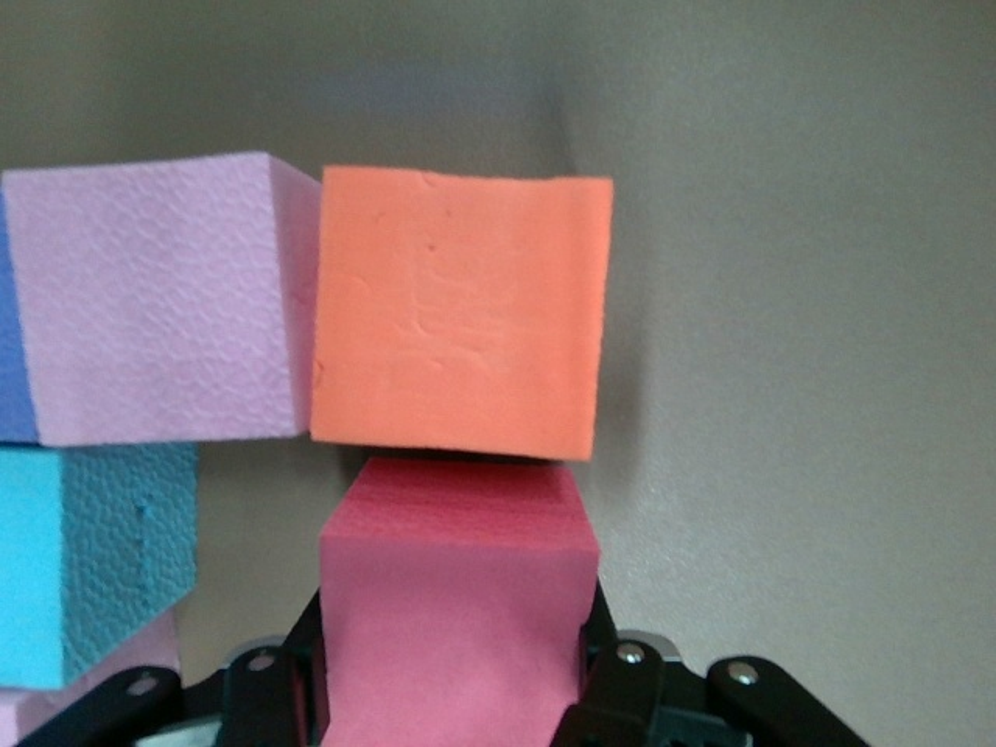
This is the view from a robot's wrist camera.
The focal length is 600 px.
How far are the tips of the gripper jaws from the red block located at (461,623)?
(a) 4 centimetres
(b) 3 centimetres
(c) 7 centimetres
(a)
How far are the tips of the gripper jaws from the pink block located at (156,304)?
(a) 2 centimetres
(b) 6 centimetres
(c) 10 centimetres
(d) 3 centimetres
(c)
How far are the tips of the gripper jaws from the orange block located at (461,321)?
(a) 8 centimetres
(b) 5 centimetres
(a)
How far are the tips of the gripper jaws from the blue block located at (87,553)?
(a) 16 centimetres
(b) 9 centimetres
(b)
